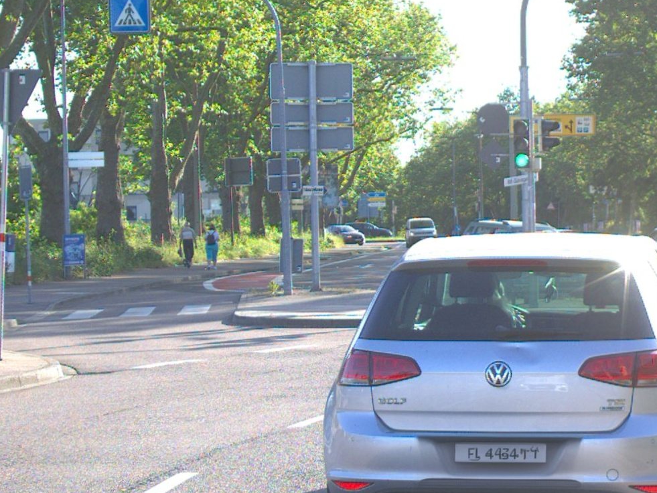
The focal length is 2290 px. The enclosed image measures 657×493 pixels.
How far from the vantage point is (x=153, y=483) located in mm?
13319

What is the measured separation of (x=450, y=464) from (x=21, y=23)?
52605 millimetres

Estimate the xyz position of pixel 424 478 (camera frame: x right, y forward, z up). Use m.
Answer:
(0.41, 9.76, -0.98)

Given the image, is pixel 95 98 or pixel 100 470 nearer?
pixel 100 470

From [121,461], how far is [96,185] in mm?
56882

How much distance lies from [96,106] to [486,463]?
61.5 meters

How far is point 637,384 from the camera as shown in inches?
385

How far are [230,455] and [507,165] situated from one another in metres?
27.1

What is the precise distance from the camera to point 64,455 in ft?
50.1

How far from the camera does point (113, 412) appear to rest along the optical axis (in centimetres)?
1927

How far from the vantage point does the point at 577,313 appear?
1000cm

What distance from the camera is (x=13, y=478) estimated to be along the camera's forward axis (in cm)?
1387

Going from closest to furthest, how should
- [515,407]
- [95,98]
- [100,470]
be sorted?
[515,407], [100,470], [95,98]

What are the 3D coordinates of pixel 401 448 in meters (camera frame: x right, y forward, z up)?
(0.31, 9.82, -0.86)

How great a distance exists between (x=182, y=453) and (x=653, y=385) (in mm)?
5780

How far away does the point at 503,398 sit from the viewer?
9730 mm

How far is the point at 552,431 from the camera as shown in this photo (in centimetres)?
972

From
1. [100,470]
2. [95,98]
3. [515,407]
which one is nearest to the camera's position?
[515,407]

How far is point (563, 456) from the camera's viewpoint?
381 inches

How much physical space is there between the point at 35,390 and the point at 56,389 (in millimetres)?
212

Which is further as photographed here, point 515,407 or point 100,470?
point 100,470

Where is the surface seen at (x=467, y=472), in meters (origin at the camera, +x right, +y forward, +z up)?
(0.59, 9.73, -0.95)
